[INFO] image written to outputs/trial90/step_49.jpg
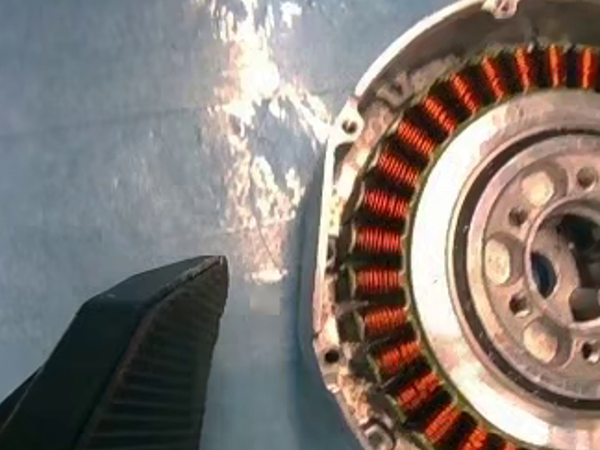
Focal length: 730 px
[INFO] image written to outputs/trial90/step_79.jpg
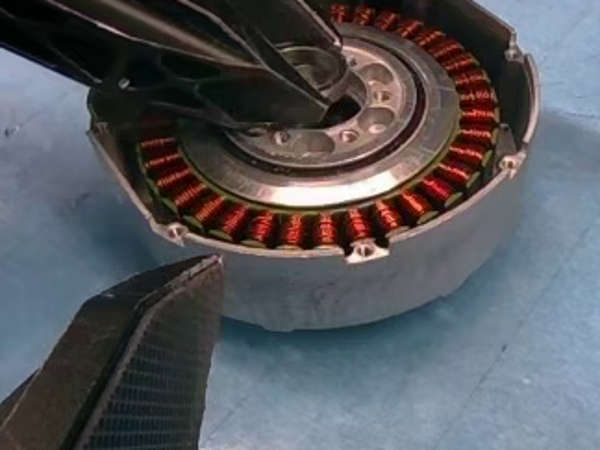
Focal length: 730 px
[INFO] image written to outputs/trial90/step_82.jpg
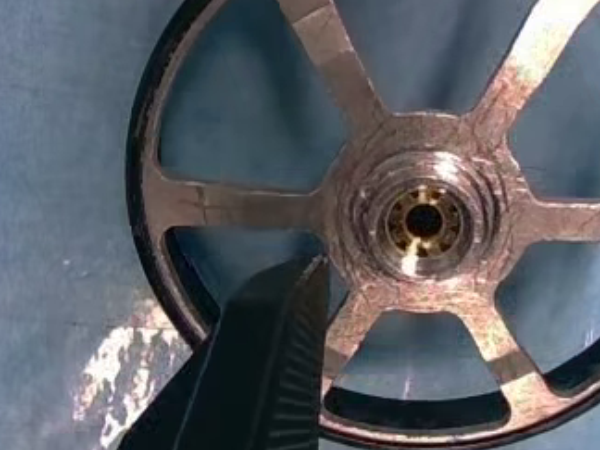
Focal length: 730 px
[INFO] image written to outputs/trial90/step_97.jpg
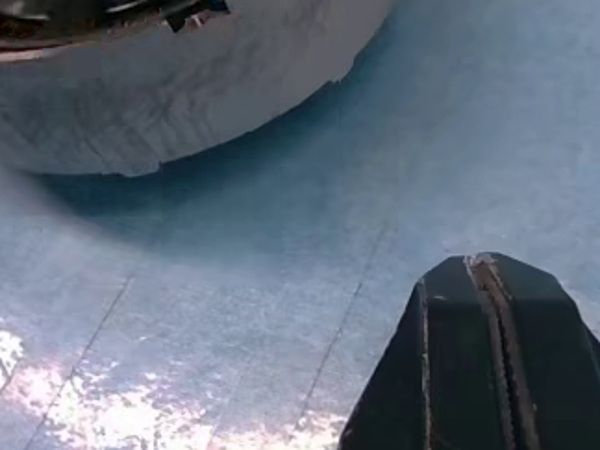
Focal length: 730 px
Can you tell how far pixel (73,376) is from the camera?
about 11.7 cm
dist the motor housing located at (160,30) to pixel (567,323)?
about 6.5 cm
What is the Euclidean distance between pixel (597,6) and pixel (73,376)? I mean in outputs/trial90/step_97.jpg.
about 11.2 cm
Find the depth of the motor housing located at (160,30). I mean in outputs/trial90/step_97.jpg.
about 10.2 cm
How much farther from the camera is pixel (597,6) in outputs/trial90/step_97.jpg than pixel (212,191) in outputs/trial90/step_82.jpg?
2.0 cm
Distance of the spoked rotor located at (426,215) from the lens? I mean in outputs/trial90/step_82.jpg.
about 10.4 cm
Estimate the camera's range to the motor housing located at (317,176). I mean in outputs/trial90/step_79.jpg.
about 15.1 cm
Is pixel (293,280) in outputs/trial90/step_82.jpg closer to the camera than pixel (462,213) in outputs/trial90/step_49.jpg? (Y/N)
Y
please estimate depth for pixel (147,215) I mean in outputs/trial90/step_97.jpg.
about 13.1 cm
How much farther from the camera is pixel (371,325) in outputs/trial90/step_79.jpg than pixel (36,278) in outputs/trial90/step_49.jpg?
2.5 cm
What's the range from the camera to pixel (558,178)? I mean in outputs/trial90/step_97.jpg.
about 11.4 cm
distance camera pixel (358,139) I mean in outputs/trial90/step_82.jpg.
about 10.4 cm
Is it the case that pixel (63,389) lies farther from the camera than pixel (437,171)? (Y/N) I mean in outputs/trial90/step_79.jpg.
N
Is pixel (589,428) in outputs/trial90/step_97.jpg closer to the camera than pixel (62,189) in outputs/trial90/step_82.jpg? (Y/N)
Y
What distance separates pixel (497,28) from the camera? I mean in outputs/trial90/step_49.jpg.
about 12.6 cm
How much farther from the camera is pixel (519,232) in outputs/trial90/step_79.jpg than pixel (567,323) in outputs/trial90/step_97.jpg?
9.5 cm
